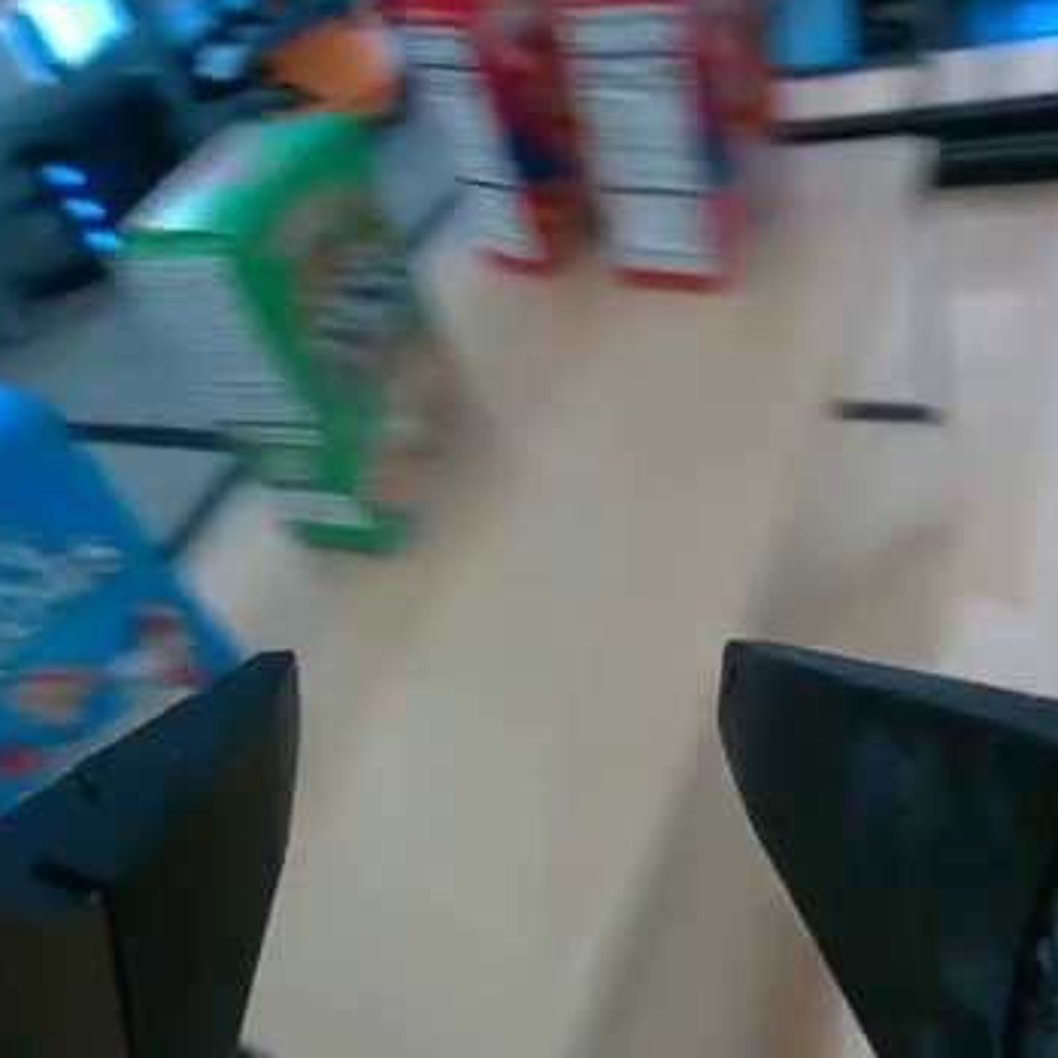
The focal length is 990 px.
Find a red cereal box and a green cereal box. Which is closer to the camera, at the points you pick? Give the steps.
Red cereal box: at (659, 22), depth ≈ 30.2 cm
Green cereal box: at (268, 265), depth ≈ 27.0 cm
Compare the depths: 27.0 < 30.2
Closer to the camera: green cereal box
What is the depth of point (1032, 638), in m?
0.380
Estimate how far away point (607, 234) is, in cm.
41.4
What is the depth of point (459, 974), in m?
0.216
